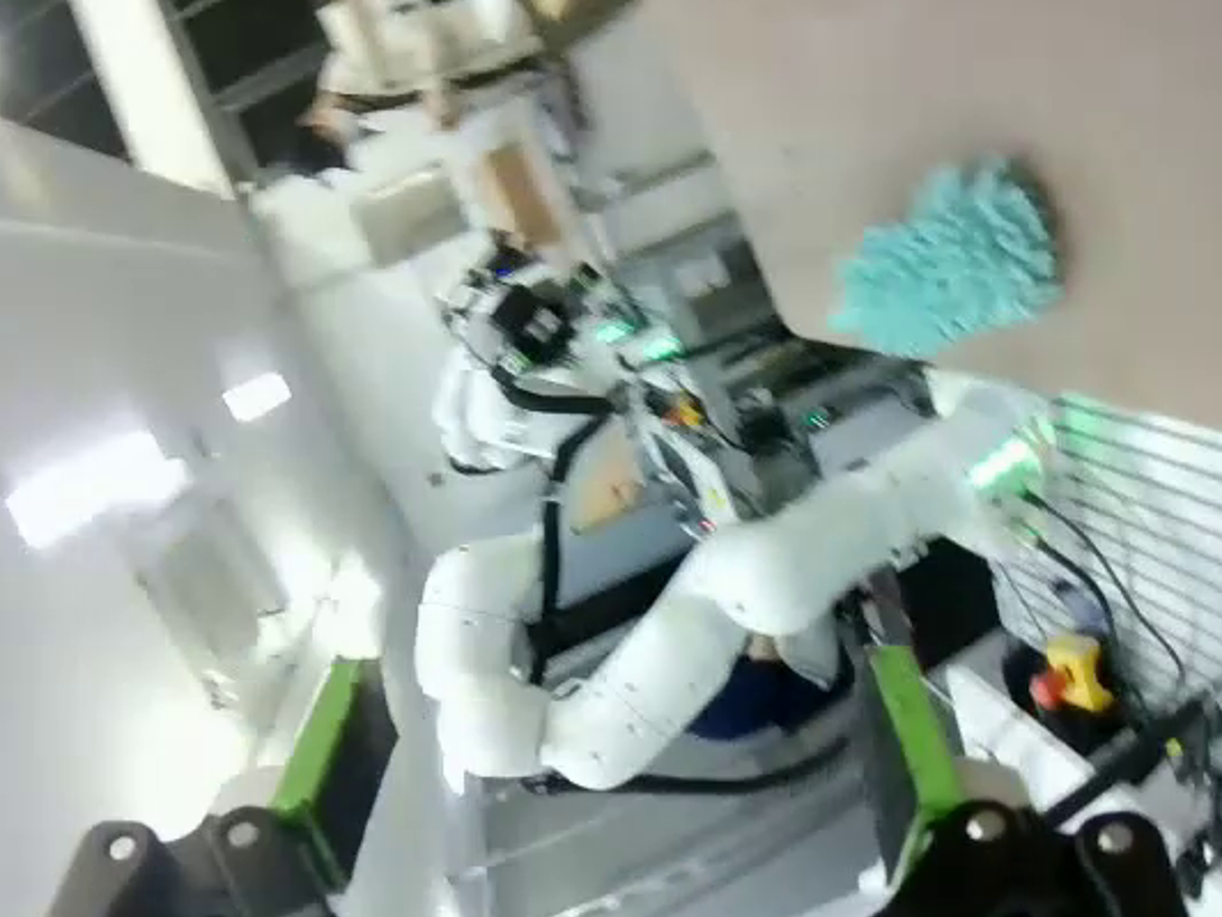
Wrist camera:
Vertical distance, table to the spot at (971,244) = 1.1 inches
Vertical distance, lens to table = 13.7 inches
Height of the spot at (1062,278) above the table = 0.0 inches
